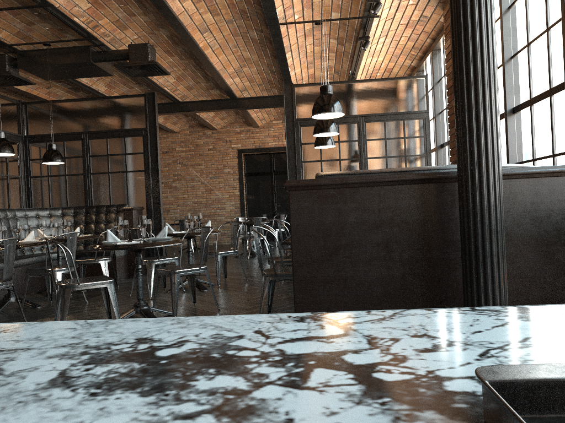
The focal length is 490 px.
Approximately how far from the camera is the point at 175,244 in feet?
14.6

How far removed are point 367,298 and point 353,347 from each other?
2371 millimetres

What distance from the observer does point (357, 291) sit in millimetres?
2652

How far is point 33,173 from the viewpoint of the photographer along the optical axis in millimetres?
8491

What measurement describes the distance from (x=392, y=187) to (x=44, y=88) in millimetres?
9110

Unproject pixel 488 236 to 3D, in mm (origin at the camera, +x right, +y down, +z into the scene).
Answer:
(965, 118, 2290)

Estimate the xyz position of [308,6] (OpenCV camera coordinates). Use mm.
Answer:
(340, -2727, 6493)

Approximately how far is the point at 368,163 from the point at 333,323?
787 cm

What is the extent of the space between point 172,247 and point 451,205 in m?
12.8

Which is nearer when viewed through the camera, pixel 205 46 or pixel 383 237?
pixel 383 237

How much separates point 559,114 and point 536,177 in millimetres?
1865

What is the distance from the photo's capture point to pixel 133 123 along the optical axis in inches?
329

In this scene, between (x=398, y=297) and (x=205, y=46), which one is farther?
(x=205, y=46)

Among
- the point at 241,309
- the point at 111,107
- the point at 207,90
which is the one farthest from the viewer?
the point at 207,90

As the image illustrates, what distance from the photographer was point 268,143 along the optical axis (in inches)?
580

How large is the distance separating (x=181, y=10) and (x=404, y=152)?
411 cm

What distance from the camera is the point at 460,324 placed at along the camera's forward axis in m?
0.39

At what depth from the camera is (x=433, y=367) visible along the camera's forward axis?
0.30 metres

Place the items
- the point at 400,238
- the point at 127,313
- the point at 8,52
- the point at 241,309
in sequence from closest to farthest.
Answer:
the point at 400,238 → the point at 127,313 → the point at 241,309 → the point at 8,52

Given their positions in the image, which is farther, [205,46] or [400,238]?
[205,46]

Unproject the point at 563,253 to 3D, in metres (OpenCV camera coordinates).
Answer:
(1.48, 0.22, 2.57)

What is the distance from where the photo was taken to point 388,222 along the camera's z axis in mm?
2636

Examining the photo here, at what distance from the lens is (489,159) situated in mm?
2280
